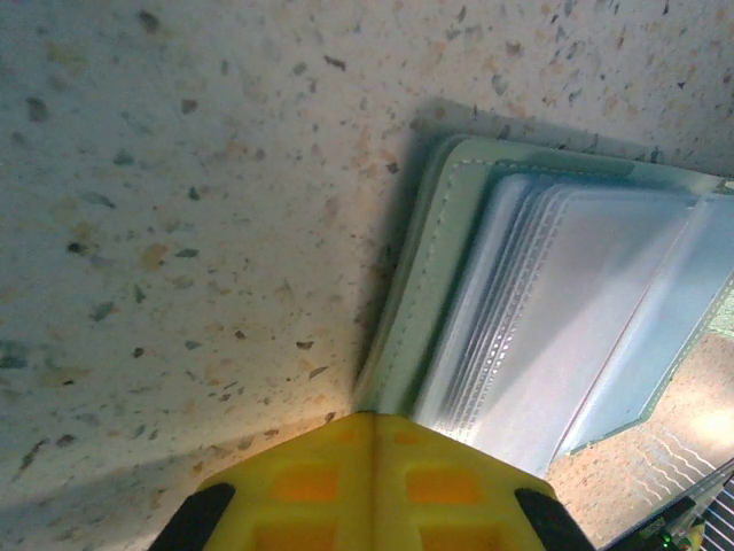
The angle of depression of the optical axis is 46 deg.
